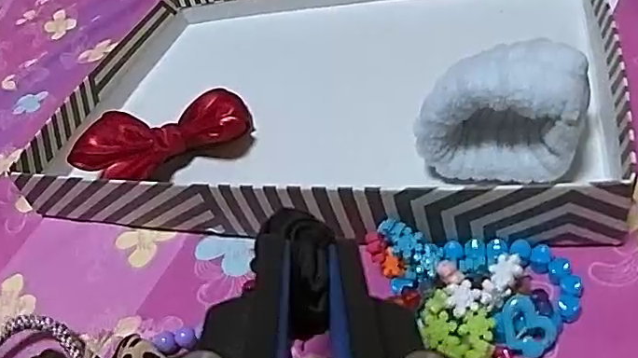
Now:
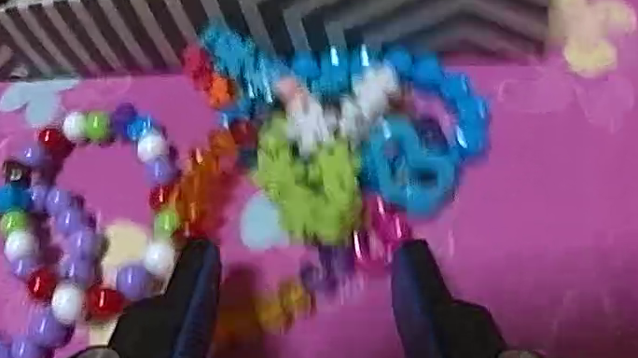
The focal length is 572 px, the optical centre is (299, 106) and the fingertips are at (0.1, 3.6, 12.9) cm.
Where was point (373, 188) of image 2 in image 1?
[501, 340]
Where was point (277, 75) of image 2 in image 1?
[437, 258]
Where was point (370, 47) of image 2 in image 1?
[501, 238]
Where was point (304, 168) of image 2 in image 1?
[456, 325]
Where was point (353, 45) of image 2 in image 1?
[490, 237]
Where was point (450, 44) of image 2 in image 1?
[556, 235]
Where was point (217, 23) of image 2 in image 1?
[393, 217]
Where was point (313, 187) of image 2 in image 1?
[461, 338]
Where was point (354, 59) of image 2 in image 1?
[490, 246]
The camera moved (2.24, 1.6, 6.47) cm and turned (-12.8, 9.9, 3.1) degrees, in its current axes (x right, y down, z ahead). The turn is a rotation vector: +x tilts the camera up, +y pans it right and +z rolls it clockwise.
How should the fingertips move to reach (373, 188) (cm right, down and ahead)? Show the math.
In image 1: (501, 340)
Lens distortion: too large to triangulate
Depth ~ 13.3 cm
Right of the camera = (x - centre x) * depth / focal length = (373 - 299) * 13.3 / 572 = 1.7 cm
Down from the camera = (y - centre y) * depth / focal length = (188 - 106) * 13.3 / 572 = 1.9 cm
Offset = (right, down, depth) - fingertips = (1.7, 1.9, 13.3) - (0.1, 3.6, 12.9) = (1.6, -1.7, 0.4) cm
Between the fingers? maybe
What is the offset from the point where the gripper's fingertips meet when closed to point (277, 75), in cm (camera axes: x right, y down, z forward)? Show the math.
In image 1: (437, 258)
Lens distortion: too large to triangulate
Depth ~ 14.9 cm
Right of the camera = (x - centre x) * depth / focal length = (277 - 299) * 14.9 / 572 = -0.6 cm
Down from the camera = (y - centre y) * depth / focal length = (75 - 106) * 14.9 / 572 = -0.8 cm
Offset = (right, down, depth) - fingertips = (-0.6, -0.8, 14.9) - (0.1, 3.6, 12.9) = (-0.7, -4.4, 2.0) cm
Between the fingers? no
